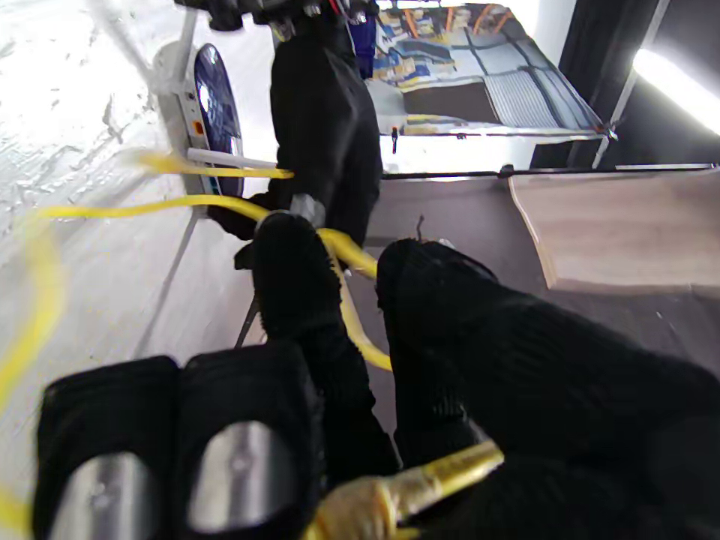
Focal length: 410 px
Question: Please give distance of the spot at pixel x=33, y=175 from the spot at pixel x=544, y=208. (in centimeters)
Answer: Around 97.2 centimeters.

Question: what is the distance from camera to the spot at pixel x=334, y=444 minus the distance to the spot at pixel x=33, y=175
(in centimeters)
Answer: Around -17.6 centimeters.

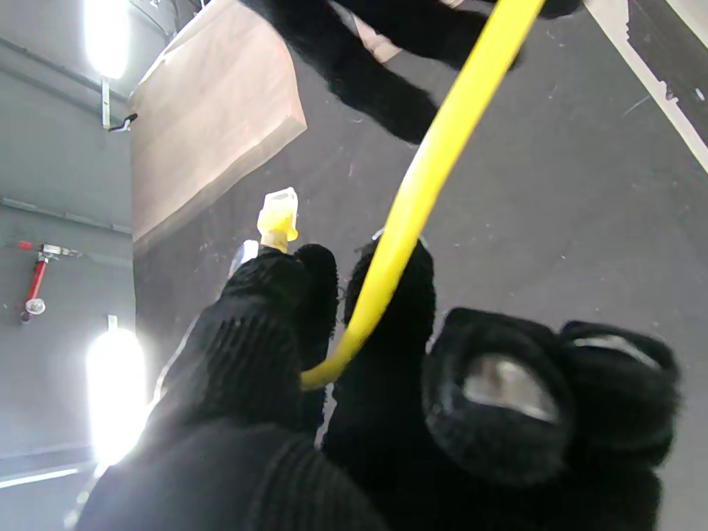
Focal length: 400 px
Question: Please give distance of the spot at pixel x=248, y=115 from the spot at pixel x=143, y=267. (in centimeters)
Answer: Around 45.9 centimeters.

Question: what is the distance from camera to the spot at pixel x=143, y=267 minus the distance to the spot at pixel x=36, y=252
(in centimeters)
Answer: Around -99.2 centimeters.

